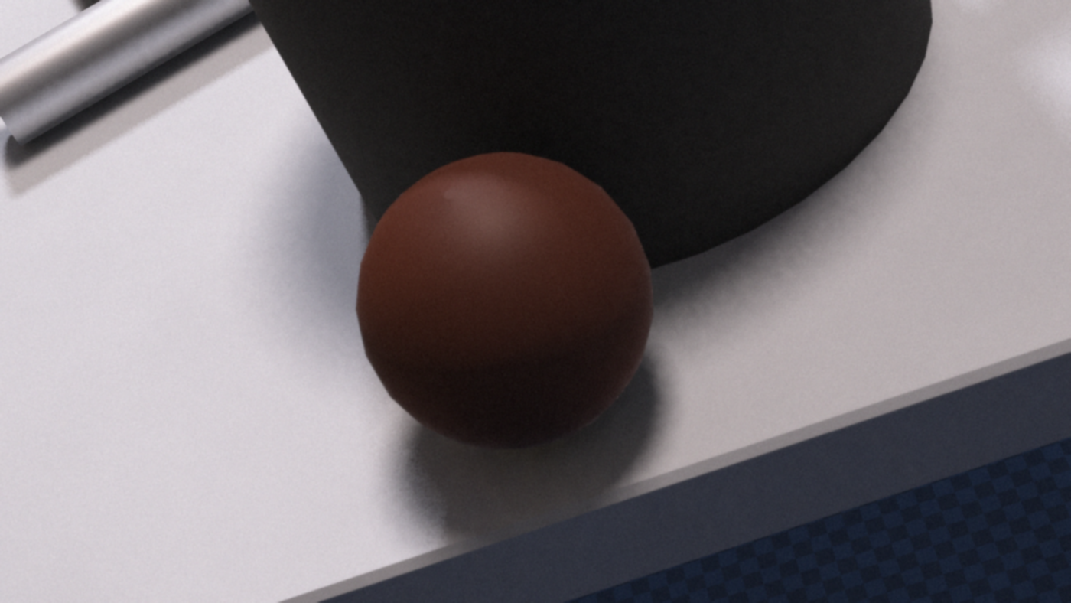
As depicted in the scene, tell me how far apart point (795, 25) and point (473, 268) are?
103 mm

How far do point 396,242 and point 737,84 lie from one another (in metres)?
0.09

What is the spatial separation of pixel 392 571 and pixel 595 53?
12.5cm

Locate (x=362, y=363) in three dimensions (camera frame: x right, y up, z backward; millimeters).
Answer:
(-44, -16, -512)

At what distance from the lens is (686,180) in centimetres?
48.2

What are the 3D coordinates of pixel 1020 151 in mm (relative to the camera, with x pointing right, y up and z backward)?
(115, 36, -484)

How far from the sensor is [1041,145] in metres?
0.48

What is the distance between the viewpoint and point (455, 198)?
434mm

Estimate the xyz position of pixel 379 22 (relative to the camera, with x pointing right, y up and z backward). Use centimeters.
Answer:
(-3.5, 6.3, -45.7)

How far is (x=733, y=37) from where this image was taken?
46.2 cm

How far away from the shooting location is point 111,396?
537mm

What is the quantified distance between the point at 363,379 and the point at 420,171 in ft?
0.18

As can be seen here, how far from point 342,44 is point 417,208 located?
5.4 centimetres

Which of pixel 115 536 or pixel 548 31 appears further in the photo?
pixel 115 536

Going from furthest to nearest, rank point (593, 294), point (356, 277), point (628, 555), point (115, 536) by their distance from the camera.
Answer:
point (356, 277) > point (115, 536) > point (628, 555) > point (593, 294)

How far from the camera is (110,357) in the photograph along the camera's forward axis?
21.63 inches

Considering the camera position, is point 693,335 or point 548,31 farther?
point 693,335

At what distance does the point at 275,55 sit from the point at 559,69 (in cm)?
19.5

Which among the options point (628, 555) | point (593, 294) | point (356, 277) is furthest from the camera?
point (356, 277)

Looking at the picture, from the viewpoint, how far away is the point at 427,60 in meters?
0.46

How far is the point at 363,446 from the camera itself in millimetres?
490

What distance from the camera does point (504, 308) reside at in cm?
42.4

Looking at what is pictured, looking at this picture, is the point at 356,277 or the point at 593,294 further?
the point at 356,277
